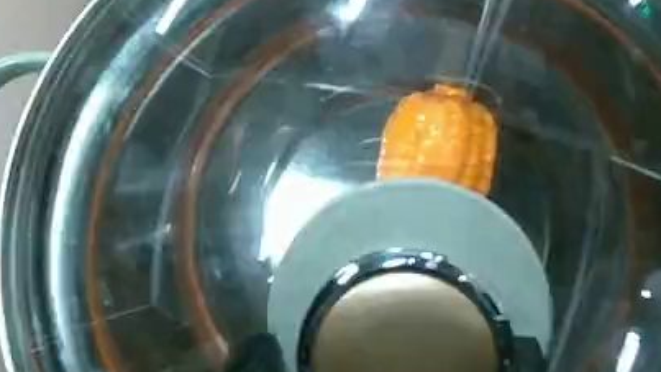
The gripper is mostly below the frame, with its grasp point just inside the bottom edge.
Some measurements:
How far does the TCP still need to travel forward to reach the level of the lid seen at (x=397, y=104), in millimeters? The lid seen at (x=397, y=104) is 55 millimeters ahead.
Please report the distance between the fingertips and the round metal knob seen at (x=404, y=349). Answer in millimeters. I estimate 25 millimeters.
